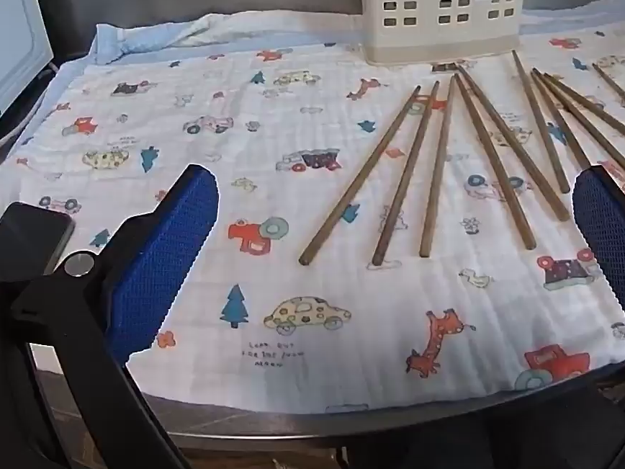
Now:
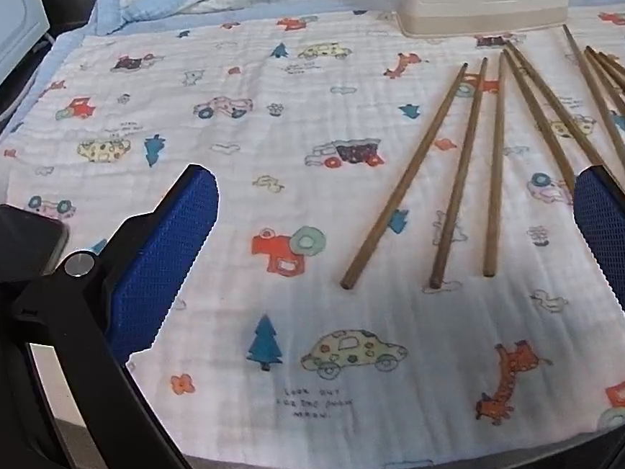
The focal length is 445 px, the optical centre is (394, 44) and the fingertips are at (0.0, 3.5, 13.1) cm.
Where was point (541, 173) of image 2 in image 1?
[477, 175]
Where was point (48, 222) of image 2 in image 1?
[57, 216]
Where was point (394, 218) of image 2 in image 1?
[347, 211]
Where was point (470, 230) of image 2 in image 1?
[411, 220]
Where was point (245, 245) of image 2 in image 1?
[223, 231]
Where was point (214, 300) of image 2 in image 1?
[196, 275]
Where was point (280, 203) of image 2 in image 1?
[253, 199]
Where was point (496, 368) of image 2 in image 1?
[426, 331]
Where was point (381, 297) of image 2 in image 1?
[333, 272]
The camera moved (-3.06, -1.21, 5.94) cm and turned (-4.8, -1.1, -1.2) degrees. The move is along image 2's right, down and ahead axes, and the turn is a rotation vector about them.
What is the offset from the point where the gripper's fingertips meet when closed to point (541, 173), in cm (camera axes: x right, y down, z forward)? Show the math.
In image 1: (477, 175)
Lens distortion: too large to triangulate
Estimated depth ≈ 28.7 cm
Right of the camera ≈ 10.2 cm
Down from the camera ≈ 9.0 cm
From the fingertips = (right, down, depth) - fingertips = (10.2, 9.0, 28.7) - (0.0, 3.5, 13.1) = (10.2, 5.5, 15.6) cm
Would the fingertips close on that exact spot? no
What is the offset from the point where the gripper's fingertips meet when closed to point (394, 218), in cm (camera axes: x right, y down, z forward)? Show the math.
In image 1: (347, 211)
Lens distortion: small
Without the rotation = (347, 211) rotated by (4.8, 1.1, 1.2) degrees = (354, 169)
Parallax in y = 169 - 218 = -49 px
Pixels from centre = 169 - 44 = 125 px
Depth = (focal length · move down - pixels from centre · move ahead) / parallax = (445 · (-1.21) - 125 · 5.94) / (-49) = (-538.45 - 742.5) / (-49) = -1280.95 / (-49) = 26.1 cm
Right of the camera ≈ 0.0 cm
Down from the camera ≈ 10.8 cm
From the fingertips = (right, down, depth) - fingertips = (0.0, 10.8, 26.1) - (0.0, 3.5, 13.1) = (0.0, 7.3, 13.0) cm
Would the fingertips close on that exact spot? no
